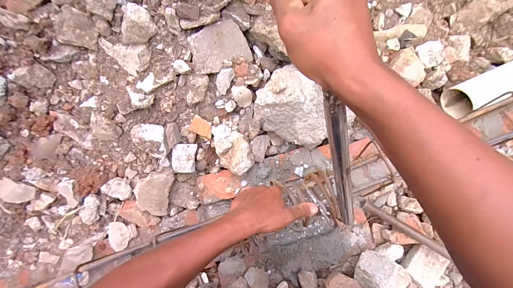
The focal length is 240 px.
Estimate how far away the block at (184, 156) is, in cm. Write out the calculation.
Endpoints: (184, 143), (184, 173)
Physical size ≈ 7.8 cm
Apparent size = 173 - 143 = 30 px
Distance from the camera = focal length * physical size / apparent size = 240 * 7.8 / 30 = 62.4 cm
